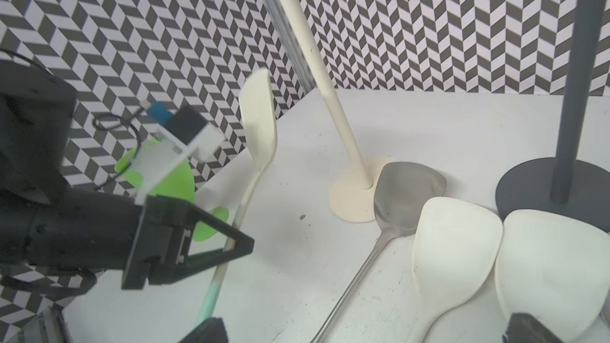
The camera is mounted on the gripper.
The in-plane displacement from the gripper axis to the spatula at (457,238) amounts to 0.122 meters right and 0.122 meters down.
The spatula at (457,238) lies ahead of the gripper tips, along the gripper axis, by 0.187 meters.
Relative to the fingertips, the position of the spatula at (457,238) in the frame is higher.
